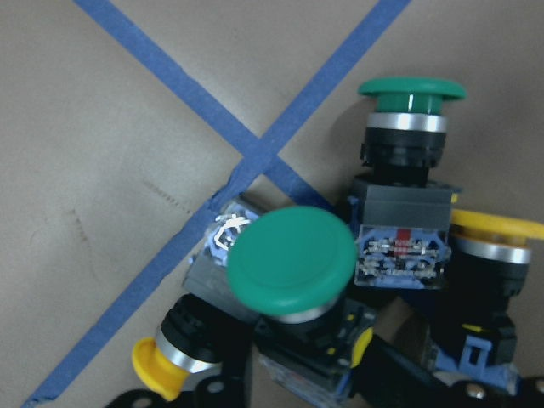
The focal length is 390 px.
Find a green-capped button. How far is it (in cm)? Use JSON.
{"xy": [291, 261], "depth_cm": 11.0}
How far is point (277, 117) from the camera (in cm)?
16.8
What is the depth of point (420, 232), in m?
0.146
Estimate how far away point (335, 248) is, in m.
0.109
